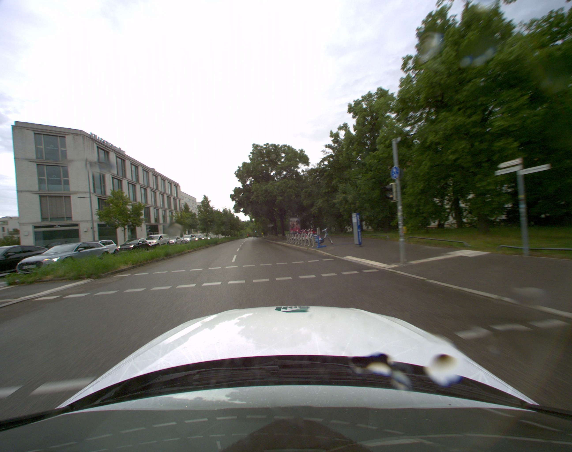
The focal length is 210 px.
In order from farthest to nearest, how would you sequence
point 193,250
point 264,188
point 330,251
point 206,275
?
point 264,188, point 193,250, point 330,251, point 206,275

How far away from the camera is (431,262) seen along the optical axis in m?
6.94

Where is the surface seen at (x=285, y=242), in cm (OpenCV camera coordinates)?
(-47, 171, 2054)

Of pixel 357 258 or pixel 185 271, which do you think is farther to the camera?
pixel 357 258

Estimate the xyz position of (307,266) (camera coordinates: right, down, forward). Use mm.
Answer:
(664, 1550, 8156)

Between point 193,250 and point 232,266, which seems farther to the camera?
point 193,250

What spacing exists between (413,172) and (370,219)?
21.3 ft

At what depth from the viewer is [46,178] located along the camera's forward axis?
27827 mm

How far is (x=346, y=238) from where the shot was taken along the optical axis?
18.0m

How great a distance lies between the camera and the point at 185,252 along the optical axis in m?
17.3

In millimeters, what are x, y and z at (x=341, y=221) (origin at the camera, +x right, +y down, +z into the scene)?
(5530, -304, 22760)

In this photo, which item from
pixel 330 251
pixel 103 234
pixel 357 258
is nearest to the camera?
pixel 357 258

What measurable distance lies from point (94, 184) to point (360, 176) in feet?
123

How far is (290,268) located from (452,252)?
6.07 metres

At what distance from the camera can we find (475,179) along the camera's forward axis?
31.2 feet

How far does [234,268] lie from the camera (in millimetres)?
8339

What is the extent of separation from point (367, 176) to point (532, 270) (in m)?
13.1

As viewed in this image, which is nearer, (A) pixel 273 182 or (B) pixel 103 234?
(A) pixel 273 182

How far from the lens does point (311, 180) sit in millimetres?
21600

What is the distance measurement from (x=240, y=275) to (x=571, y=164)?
17.3 m

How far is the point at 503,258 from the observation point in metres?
6.54

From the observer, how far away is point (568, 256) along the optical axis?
5.88 meters

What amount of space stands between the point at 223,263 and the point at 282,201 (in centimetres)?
1514
